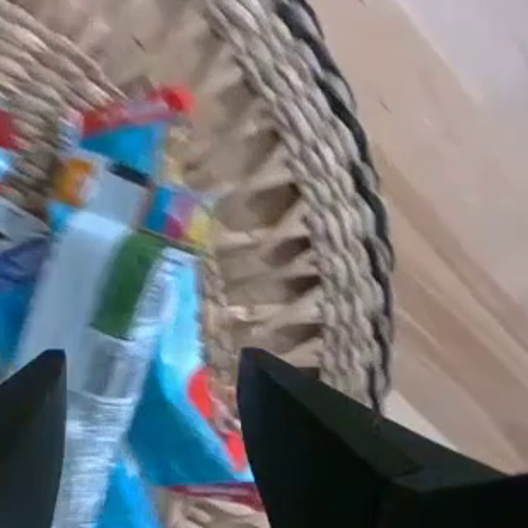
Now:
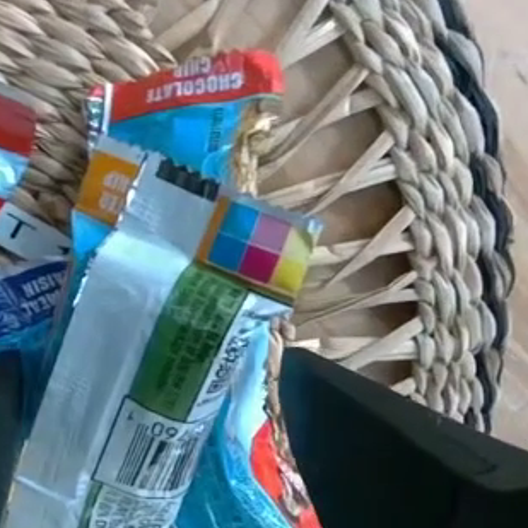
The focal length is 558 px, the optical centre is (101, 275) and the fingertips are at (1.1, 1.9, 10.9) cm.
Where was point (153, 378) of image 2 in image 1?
[106, 309]
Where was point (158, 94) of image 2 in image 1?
[112, 119]
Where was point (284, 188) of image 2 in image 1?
[211, 188]
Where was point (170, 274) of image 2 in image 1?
[115, 236]
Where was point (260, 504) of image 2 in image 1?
[196, 422]
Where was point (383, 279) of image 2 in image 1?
[290, 257]
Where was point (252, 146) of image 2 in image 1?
[170, 149]
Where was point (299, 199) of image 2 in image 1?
[220, 194]
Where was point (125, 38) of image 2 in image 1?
[87, 79]
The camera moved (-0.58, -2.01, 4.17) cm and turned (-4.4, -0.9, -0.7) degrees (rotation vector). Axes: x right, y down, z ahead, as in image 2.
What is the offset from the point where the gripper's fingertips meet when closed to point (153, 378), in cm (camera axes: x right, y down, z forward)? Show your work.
In image 1: (106, 309)
Lens distortion: small
With the camera's turn undone = (106, 309) rotated by (4.4, 0.9, 0.7) degrees = (115, 266)
Disparity in y = 266 − 378 = -112 px
Pixels from centre = 266 − 275 = -9 px
Depth = (focal length × move down − pixels from centre × move ahead) ÷ disparity = (558 × (-2.01) − (-9) × 4.17) ÷ (-112) = (-1121.58 − (-37.53)) ÷ (-112) = -1084.05 ÷ (-112) = 9.7 cm
Right of the camera = (x − centre x) × depth ÷ focal length = (153 − 101) × 9.7 ÷ 558 = 0.9 cm
Down from the camera = (y − centre y) × depth ÷ focal length = (378 − 275) × 9.7 ÷ 558 = 1.8 cm
From the fingertips = (right, down, depth) − fingertips = (0.9, 1.8, 9.7) − (1.1, 1.9, 10.9) = (-0.2, -0.1, -1.2) cm
Would the fingertips close on that exact spot? yes
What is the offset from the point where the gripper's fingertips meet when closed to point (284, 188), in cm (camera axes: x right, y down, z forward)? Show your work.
In image 1: (211, 188)
Lens distortion: small
With the camera's turn undone = (211, 188) rotated by (4.4, 0.9, 0.7) degrees = (223, 145)
Disparity in x = 223 − 284 = -61 px
Pixels from centre = 223 − 101 = 122 px
Depth = (focal length × move right − pixels from centre × move ahead) ÷ disparity = (558 × (-0.58) − 122 × 4.17) ÷ (-61) = (-323.64 − 508.74) ÷ (-61) = -832.38 ÷ (-61) = 13.6 cm
Right of the camera = (x − centre x) × depth ÷ focal length = (284 − 101) × 13.6 ÷ 558 = 4.5 cm
Down from the camera = (y − centre y) × depth ÷ focal length = (188 − 275) × 13.6 ÷ 558 = -2.1 cm
From the fingertips = (right, down, depth) − fingertips = (4.5, -2.1, 13.6) − (1.1, 1.9, 10.9) = (3.4, -4.0, 2.7) cm
Would the fingertips close on that exact spot? no
